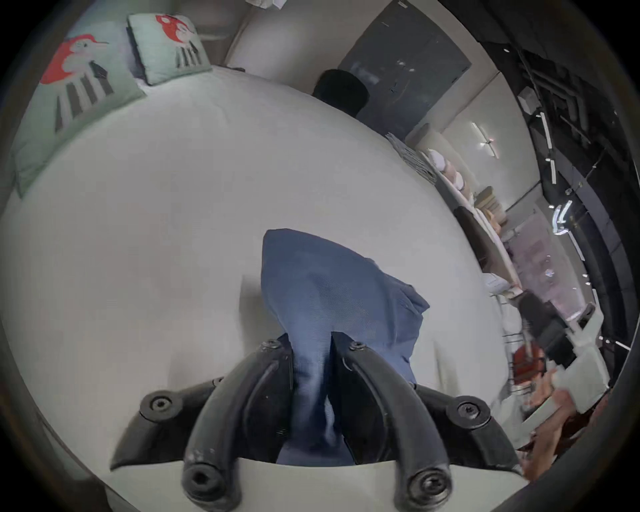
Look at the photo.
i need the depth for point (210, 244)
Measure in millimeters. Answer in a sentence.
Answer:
The depth of point (210, 244) is 175 millimeters.
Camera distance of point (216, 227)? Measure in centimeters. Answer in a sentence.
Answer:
The distance between the lens and point (216, 227) is 18.8 centimeters.
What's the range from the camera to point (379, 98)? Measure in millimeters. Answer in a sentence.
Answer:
The camera sees point (379, 98) at a depth of 1930 millimeters.
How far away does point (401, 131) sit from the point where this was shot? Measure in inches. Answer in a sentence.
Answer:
The depth of point (401, 131) is 92.0 inches.
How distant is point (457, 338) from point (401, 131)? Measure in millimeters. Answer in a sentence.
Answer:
The direct distance between point (401, 131) and point (457, 338) works out to 3058 millimeters.
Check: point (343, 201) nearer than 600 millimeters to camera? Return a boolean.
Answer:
true
